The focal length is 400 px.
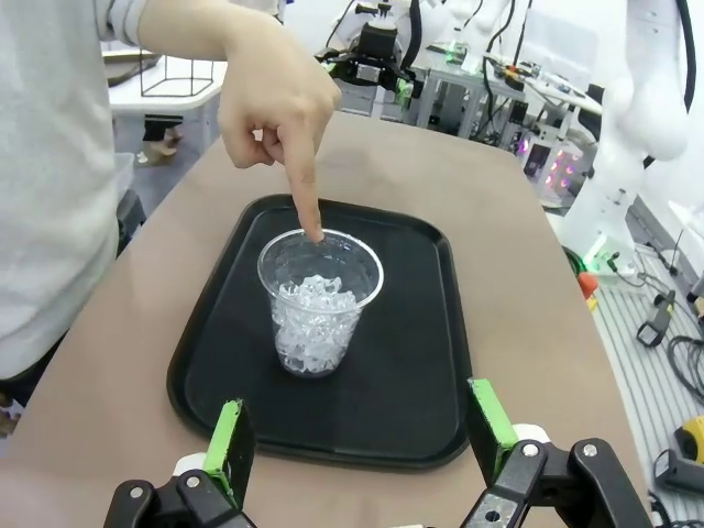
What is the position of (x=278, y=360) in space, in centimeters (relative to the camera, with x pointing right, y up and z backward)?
(-7.7, -6.7, -35.1)

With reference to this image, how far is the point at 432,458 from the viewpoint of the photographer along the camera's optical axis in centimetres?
30.7

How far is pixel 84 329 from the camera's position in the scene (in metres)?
0.32

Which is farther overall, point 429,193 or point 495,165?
point 495,165

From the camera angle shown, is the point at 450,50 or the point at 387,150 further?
the point at 450,50

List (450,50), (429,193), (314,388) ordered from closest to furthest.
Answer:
1. (314,388)
2. (429,193)
3. (450,50)

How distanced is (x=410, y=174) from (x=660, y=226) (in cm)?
269.7

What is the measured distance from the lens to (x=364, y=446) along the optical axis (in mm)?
307

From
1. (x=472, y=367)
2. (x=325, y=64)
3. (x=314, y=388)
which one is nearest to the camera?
(x=314, y=388)

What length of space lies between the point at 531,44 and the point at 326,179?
2.25 meters

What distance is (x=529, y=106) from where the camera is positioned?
7.535ft

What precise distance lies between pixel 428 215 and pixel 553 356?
0.27 meters

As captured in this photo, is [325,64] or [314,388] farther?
[325,64]

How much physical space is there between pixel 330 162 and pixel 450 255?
0.28 m

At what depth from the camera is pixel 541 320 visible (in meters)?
0.46

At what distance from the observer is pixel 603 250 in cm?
72.9

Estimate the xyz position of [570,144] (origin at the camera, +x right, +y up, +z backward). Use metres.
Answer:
(1.447, 0.988, -2.394)

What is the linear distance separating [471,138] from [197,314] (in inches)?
94.25

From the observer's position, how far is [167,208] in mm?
472

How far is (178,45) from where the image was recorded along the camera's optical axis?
0.29 meters

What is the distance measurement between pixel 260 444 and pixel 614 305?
0.74m

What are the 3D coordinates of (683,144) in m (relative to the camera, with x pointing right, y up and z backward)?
(0.567, 0.250, -0.504)

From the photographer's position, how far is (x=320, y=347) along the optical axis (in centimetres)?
31.0
